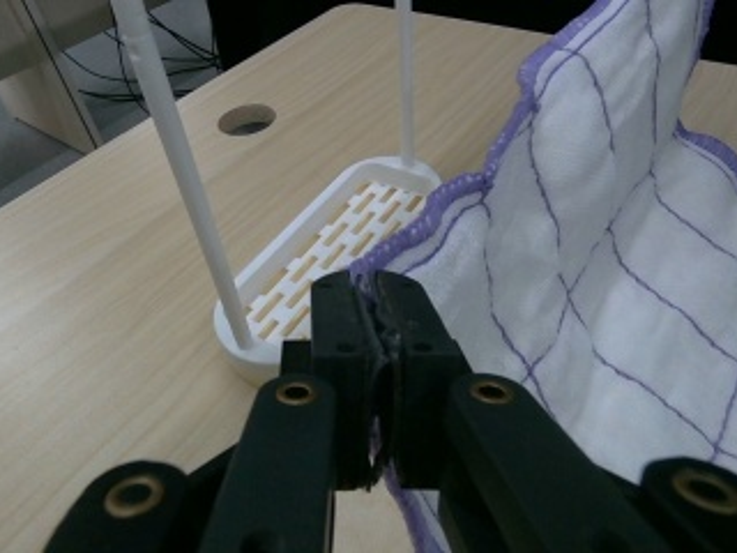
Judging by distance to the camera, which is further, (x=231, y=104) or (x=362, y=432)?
(x=231, y=104)

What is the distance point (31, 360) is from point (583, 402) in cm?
27.2

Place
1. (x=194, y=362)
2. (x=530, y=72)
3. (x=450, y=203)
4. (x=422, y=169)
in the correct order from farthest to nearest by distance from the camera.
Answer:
(x=422, y=169)
(x=194, y=362)
(x=530, y=72)
(x=450, y=203)

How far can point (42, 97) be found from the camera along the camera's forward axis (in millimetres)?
1440

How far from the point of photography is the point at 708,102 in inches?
15.17

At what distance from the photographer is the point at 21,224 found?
1.083 feet

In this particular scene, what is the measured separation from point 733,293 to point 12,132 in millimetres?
2057

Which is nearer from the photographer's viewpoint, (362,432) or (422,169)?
(362,432)

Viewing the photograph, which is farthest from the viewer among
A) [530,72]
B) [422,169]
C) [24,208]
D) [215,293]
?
[24,208]

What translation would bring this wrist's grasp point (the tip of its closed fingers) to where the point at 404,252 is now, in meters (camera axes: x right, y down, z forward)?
(0.009, -0.013, 0.018)

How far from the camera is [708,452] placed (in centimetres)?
20.6

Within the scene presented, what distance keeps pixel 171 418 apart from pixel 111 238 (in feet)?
0.489

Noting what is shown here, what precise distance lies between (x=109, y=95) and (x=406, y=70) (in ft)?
6.024

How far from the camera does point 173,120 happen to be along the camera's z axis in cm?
13.8

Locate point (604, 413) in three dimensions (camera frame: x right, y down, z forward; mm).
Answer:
(95, 56, 212)

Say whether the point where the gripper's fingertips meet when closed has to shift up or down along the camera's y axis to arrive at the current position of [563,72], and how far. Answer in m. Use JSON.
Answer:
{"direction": "up", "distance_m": 0.078}

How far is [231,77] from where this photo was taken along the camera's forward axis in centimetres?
46.4

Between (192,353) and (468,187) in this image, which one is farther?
(192,353)

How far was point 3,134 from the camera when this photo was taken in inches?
64.26

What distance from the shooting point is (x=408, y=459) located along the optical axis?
3.18 inches

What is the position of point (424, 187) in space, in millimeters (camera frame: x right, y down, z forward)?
(33, -53, 306)

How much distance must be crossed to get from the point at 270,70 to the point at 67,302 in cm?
29.7

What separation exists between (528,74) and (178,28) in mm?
2156

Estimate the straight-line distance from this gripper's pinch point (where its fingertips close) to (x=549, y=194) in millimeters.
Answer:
102

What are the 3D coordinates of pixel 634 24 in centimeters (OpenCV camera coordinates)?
(10.1, -9.7, 20.0)

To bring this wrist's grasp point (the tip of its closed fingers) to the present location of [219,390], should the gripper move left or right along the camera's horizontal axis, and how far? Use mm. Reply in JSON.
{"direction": "left", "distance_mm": 72}

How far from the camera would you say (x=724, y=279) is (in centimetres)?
24.4
